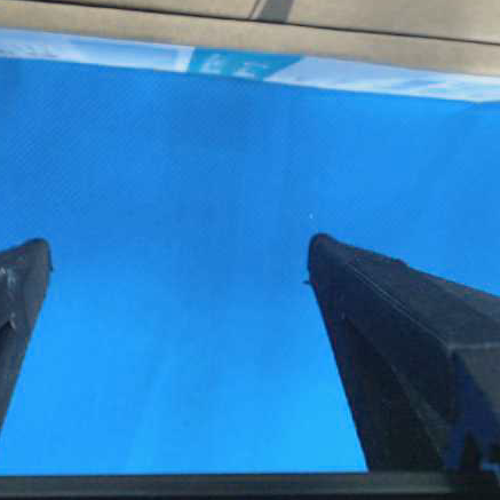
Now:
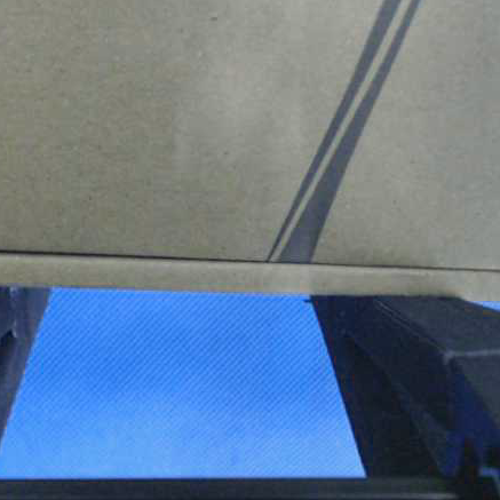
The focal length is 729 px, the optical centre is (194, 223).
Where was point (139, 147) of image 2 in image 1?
out of view
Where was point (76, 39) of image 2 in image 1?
out of view
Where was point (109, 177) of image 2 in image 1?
out of view
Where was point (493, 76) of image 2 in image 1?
out of view
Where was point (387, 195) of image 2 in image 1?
out of view
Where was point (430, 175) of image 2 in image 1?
out of view
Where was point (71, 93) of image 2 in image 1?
out of view
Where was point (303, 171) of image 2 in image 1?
out of view
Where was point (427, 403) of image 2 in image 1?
on the gripper
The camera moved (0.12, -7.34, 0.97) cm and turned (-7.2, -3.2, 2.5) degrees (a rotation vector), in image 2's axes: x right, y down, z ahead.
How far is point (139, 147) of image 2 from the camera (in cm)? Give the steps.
In image 1: out of view, so can't triangulate
Depth: about 11.0 cm
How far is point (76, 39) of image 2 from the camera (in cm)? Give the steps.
In image 1: out of view, so can't triangulate
Depth: about 10.6 cm
